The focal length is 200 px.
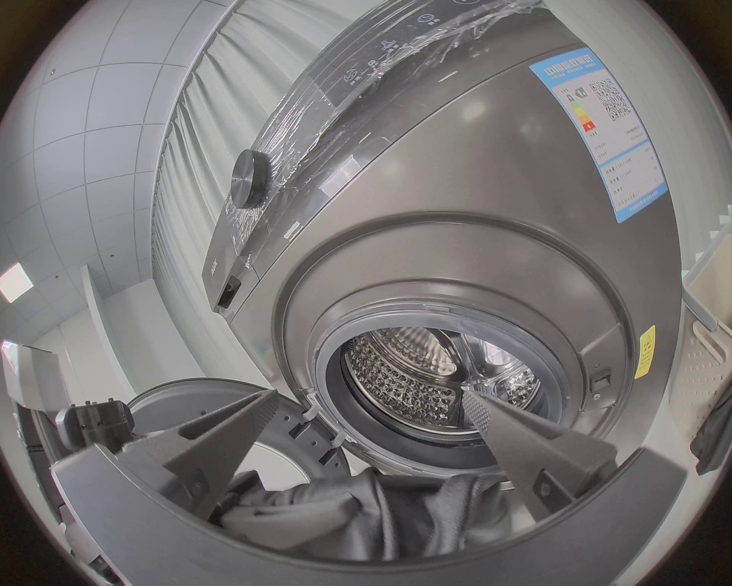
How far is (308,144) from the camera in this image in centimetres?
12.4

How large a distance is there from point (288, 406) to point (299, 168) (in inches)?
13.05

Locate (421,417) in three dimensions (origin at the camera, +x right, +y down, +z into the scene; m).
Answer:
(0.118, 0.266, 0.373)

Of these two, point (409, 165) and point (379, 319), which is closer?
point (409, 165)

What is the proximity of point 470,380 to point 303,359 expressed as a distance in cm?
47.1

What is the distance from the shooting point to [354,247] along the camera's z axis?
0.160 m

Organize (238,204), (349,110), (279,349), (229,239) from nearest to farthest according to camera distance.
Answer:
1. (349,110)
2. (238,204)
3. (229,239)
4. (279,349)

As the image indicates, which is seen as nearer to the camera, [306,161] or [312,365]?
[306,161]

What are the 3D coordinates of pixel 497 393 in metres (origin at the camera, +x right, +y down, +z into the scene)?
(0.346, 0.264, 0.428)

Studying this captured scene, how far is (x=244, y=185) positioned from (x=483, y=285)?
0.224 m

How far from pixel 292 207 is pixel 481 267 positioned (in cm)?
15.9

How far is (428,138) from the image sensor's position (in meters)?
0.099

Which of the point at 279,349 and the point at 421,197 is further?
the point at 279,349

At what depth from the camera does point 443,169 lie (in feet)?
0.343

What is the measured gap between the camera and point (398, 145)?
0.354 ft

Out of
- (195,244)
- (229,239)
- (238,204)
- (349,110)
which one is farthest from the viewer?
(195,244)

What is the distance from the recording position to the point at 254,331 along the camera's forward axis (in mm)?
292

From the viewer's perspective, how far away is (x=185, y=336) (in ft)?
8.548

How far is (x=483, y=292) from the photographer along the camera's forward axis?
5.24 inches

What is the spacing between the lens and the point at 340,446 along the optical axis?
1.034ft

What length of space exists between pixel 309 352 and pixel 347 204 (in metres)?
0.201

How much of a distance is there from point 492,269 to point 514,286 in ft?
0.069

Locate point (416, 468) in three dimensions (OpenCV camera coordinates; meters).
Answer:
(0.088, 0.308, 0.270)
